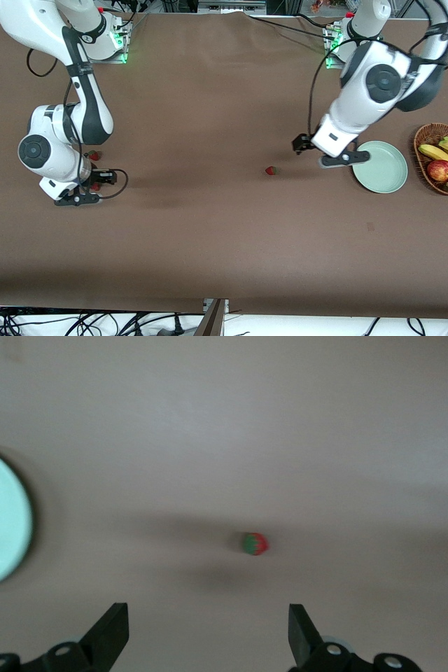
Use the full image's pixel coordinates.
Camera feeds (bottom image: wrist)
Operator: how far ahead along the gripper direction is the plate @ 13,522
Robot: about 0.179 meters
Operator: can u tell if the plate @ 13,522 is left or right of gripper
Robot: left
